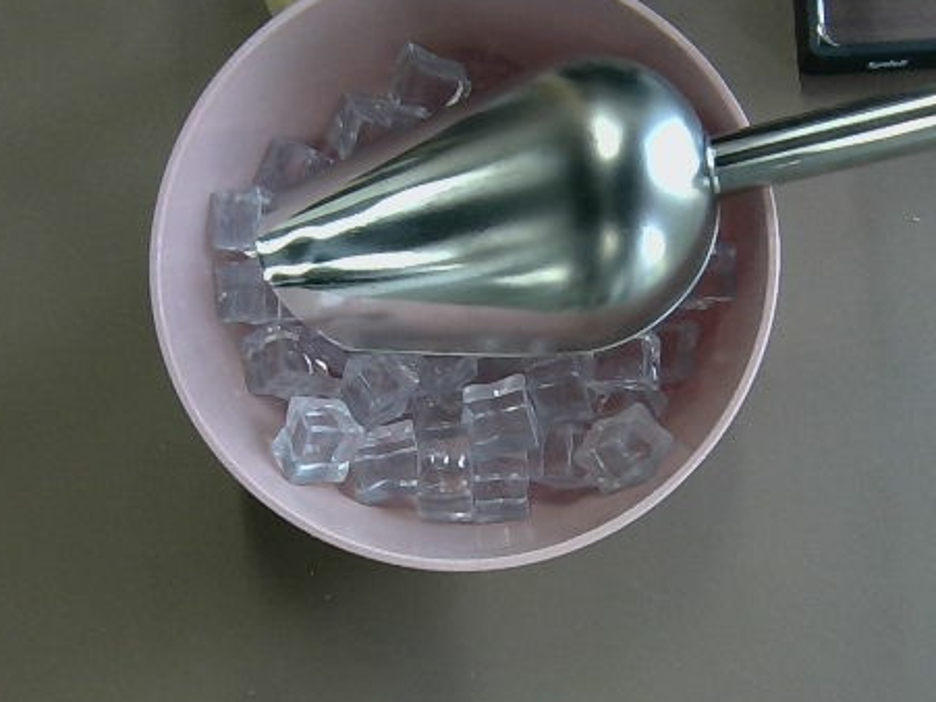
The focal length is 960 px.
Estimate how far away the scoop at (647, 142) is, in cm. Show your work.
Actual size ≈ 7.0 cm
Edge pixels: (614, 61), (700, 273)
Size in pixels = √((700 - 614)² + (273 - 61)²) = 229 px
Distance = focal length · actual size / size in pixels = 960 · 7.0 / 229 = 29.3 cm
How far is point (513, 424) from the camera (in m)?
0.340
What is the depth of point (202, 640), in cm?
39.8
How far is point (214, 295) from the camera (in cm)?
34.0
